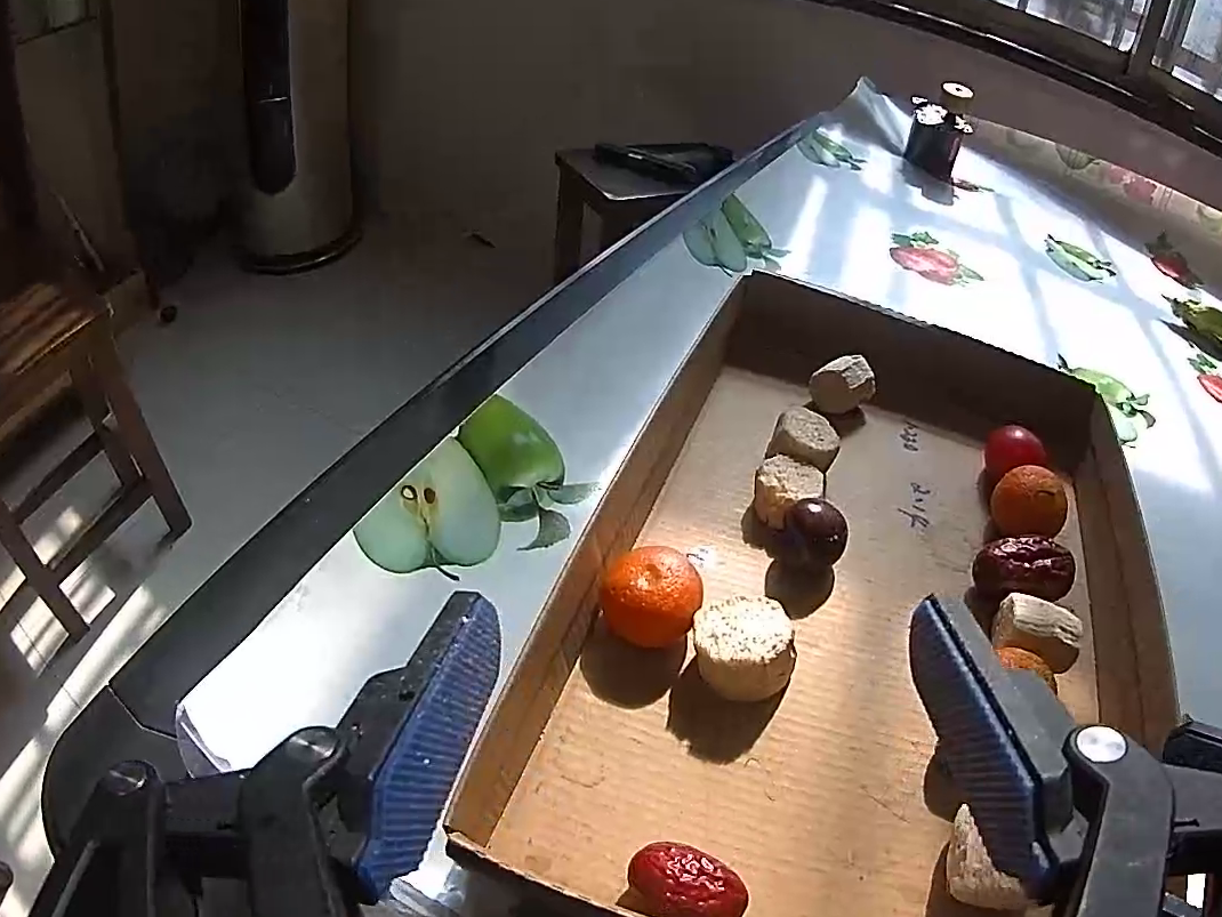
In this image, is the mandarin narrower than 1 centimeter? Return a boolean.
False
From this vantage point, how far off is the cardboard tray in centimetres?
Approximately 17.7 centimeters.
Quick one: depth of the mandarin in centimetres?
Approximately 21.0 centimeters.
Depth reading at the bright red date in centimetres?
Approximately 15.0 centimeters.
